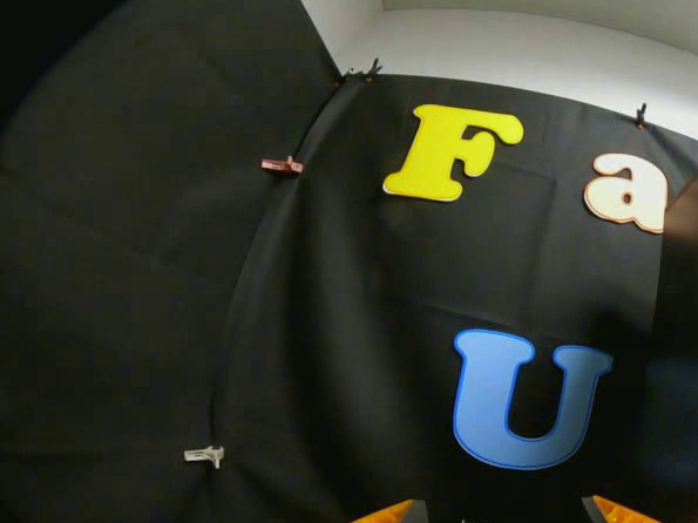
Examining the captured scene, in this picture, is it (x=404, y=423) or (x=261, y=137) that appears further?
(x=261, y=137)

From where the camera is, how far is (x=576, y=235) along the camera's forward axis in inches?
27.11

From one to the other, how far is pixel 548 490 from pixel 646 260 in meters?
0.614

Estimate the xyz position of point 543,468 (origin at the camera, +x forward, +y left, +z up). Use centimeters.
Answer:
(54.5, -34.7, -45.5)

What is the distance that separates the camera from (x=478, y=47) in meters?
0.996

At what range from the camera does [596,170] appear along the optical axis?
73.3 cm

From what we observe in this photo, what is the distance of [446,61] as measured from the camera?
38.79 inches

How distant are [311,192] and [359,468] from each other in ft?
2.187

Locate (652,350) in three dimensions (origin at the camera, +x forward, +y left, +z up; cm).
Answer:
(45.6, -49.8, -15.7)

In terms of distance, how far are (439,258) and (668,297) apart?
44.7 cm

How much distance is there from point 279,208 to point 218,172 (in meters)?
0.187

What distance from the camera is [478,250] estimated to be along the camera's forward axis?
0.732m

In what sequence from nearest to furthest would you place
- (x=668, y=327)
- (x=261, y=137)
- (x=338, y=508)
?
(x=668, y=327) < (x=338, y=508) < (x=261, y=137)

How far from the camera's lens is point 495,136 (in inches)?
32.60

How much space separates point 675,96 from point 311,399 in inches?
55.40

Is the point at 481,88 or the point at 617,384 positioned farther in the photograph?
the point at 481,88

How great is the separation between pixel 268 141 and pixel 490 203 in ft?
1.728

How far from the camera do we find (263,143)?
31.48 inches

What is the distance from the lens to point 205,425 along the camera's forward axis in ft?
2.245

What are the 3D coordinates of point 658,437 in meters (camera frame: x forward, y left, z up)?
(0.323, -0.404, -0.271)

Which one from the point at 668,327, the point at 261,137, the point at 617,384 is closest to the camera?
the point at 668,327

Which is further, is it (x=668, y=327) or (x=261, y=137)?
(x=261, y=137)

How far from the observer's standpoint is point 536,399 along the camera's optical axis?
0.597 m
